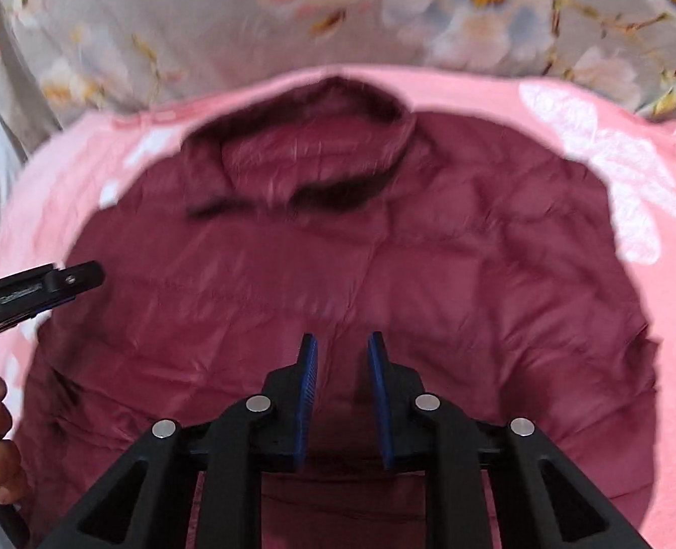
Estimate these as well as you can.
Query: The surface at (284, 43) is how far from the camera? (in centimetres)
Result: 32 cm
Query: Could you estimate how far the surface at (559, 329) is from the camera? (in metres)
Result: 0.13 m
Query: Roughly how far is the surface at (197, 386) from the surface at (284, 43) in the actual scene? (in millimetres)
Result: 393 mm
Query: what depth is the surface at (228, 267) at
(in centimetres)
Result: 20 cm
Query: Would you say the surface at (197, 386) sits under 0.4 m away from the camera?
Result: yep
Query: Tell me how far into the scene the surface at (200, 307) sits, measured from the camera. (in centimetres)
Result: 18 cm
